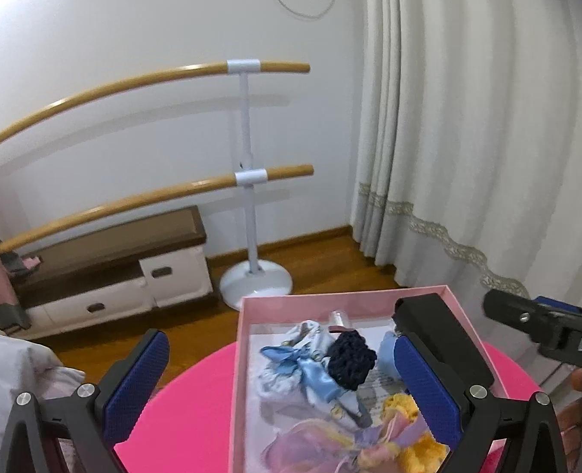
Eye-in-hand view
Query: Distance of the surface at 261,194 from the lens in cm? Roughly is fine. Digits only.
Result: 140
Query: Checking: how far is the surface at 417,133 from my camera right now in cm? Roughly is fine. Digits only.
Result: 108
Query: How far from the camera would you say the surface at 420,236 is in cm? Roughly is fine. Digits only.
Result: 116
Query: How distant is the surface at 261,194 from the surface at 321,316 in cm? Roughly is fine. Digits only.
Result: 109
Query: Does the surface at 321,316 sit beyond the 90 centimetres mark from the camera?
Result: Nope.
Query: how much behind the surface at 390,470 is the surface at 124,249
[cm] Roughly is fine. Digits only.
Result: 82
Query: Give an estimate of the distance between the surface at 420,236 and the surface at 390,470. [cm] Roughly is fine. Digits only.
Result: 112
Query: Please tell me the depth of the surface at 332,150 as seen from the camera. [cm] Roughly is fine. Digits only.
Result: 143
